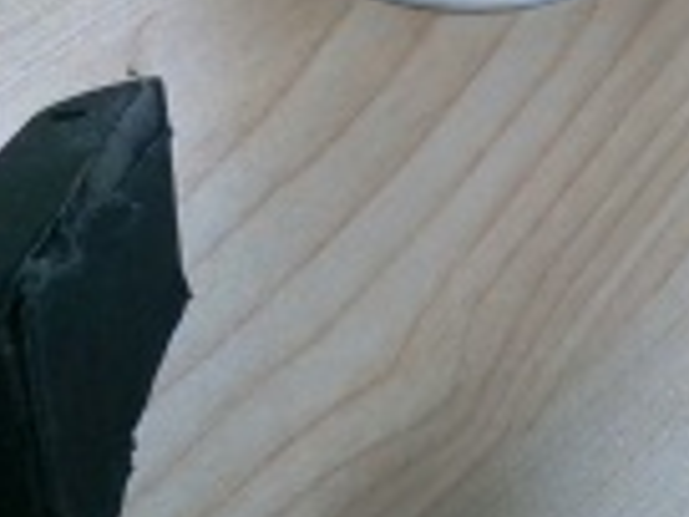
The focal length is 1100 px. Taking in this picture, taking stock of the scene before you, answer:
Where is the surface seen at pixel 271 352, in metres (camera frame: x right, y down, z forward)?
(-0.010, 0.013, 0.153)

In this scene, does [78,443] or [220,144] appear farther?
[220,144]

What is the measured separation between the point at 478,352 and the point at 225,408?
3.6 centimetres

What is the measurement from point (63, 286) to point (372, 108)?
96mm

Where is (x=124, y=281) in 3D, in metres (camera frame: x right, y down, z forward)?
(-0.018, 0.002, 0.094)

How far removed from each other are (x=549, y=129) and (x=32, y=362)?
11.3 cm

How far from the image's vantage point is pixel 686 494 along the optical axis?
0.488 ft

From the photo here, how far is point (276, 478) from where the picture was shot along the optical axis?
14.6 cm

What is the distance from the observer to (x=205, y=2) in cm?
17.6

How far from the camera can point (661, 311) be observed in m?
0.160

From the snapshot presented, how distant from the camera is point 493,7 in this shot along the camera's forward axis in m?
0.178

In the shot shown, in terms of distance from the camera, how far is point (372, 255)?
0.160m

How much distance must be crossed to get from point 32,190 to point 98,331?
1.2 centimetres

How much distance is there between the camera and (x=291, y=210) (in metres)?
0.162

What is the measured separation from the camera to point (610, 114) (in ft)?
0.569

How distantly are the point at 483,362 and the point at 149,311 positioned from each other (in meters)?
0.066

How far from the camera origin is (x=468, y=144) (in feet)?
0.555

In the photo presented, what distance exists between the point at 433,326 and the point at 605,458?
0.097 feet

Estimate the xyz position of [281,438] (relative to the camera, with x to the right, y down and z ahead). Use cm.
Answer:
(-0.8, 2.3, 14.8)

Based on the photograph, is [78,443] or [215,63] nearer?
[78,443]
